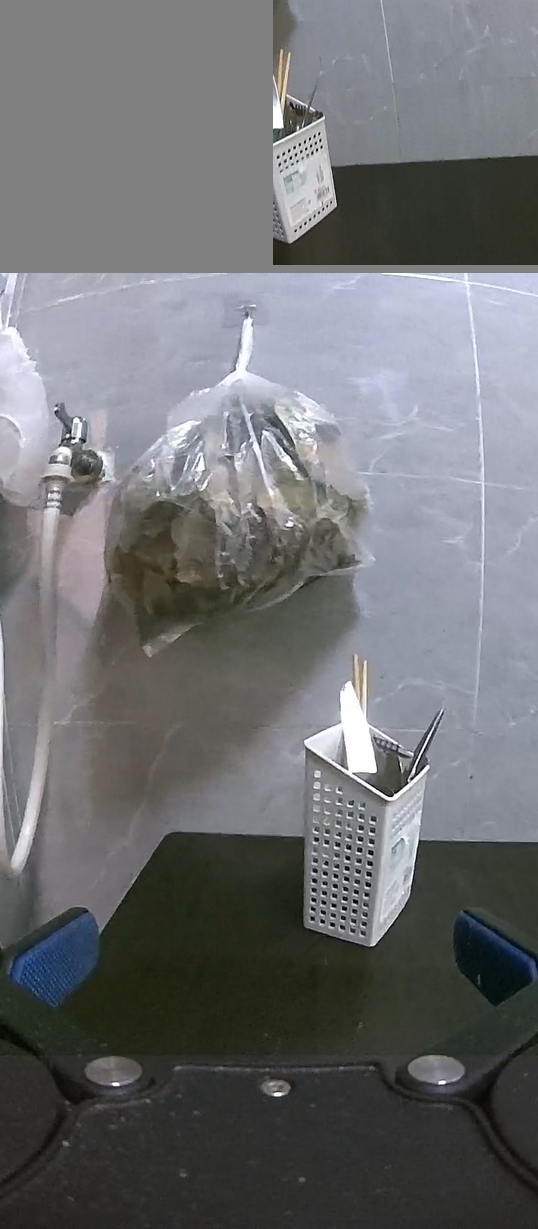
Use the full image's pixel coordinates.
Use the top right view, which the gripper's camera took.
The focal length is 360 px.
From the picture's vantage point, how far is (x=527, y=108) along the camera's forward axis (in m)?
0.624

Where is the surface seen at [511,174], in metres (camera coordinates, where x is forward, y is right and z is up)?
(0.589, 0.176, -0.064)

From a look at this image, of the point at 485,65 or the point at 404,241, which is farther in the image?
the point at 485,65

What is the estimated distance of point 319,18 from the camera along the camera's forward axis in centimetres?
58.6

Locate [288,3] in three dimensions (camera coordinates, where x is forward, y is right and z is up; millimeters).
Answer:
(579, -188, 226)

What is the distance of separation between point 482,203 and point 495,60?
0.788 ft

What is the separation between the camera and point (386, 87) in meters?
0.623

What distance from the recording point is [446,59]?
0.604m

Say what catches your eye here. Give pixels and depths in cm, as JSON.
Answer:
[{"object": "printed label", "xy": [307, 185], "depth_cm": 45.6}]

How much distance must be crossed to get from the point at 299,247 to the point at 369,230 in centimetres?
9.6

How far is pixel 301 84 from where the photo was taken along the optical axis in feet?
2.054

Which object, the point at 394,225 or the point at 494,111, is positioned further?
the point at 494,111

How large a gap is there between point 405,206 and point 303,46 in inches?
12.52

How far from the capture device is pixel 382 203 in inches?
21.19

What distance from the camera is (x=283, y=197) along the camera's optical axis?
1.376 ft

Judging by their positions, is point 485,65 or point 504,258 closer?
point 504,258

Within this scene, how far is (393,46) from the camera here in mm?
600

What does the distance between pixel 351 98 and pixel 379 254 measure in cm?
29.8
